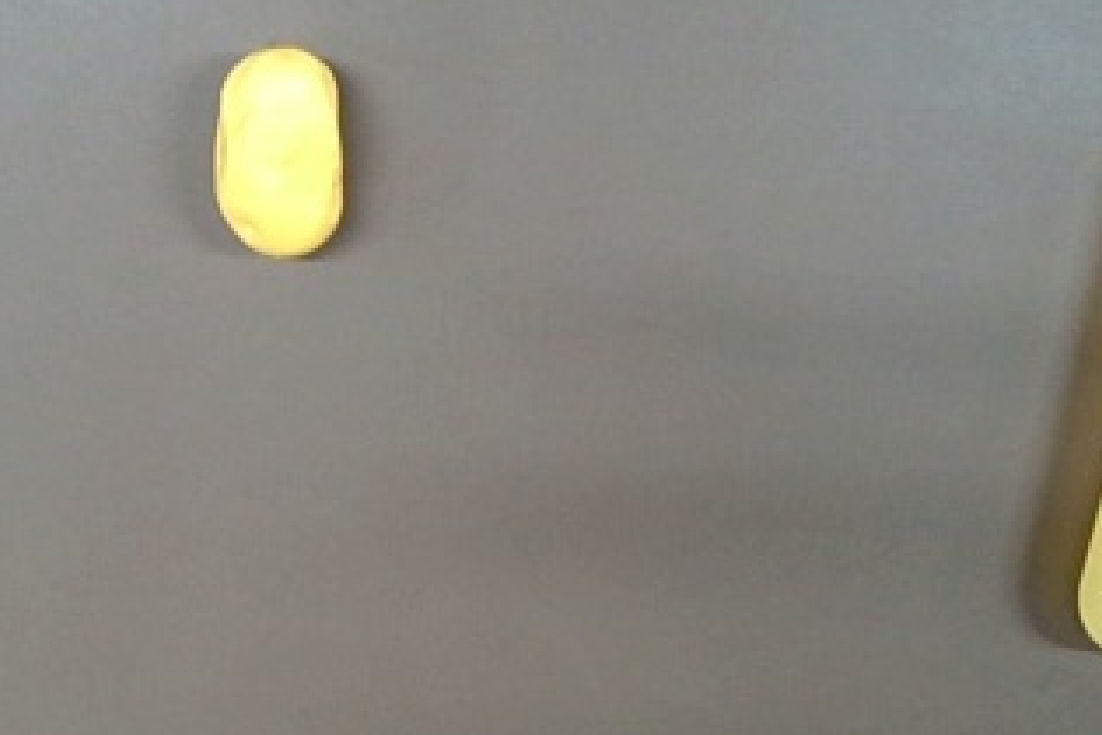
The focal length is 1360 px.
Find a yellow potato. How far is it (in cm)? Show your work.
Location: (278, 152)
Opposite edges: (278, 50), (278, 257)
Size in the image = 257 - 50 = 207 px
Actual size ≈ 9.1 cm
Depth = focal length * actual size / size in the image = 1360 * 9.1 / 207 = 59.8 cm
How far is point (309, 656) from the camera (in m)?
0.685
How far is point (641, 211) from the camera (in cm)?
64.1
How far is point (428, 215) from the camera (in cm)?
64.4
